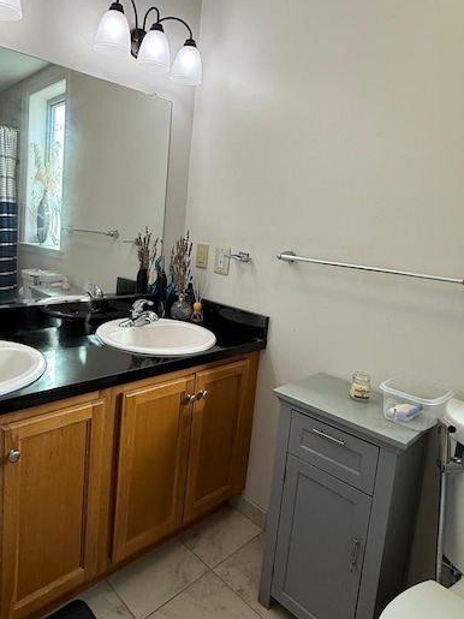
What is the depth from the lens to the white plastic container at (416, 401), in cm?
123.0
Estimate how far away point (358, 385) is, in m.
1.379
